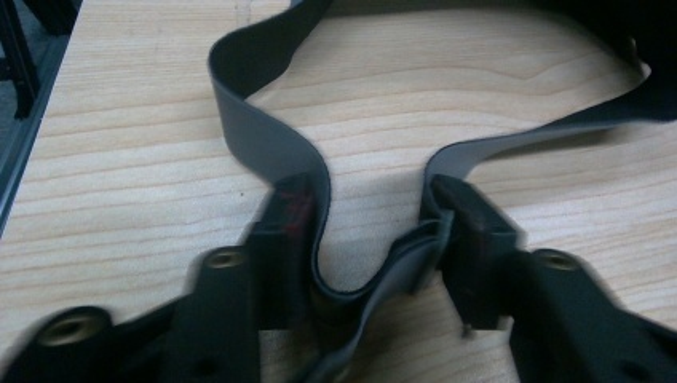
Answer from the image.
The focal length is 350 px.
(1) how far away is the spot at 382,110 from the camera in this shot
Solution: 0.142 metres.
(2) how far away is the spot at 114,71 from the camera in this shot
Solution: 0.152 metres.
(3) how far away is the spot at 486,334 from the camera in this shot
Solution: 0.096 metres.
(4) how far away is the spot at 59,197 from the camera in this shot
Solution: 0.121 metres.
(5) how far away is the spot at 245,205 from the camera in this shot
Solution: 0.121 metres.
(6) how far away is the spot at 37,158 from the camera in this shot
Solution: 0.128 metres.
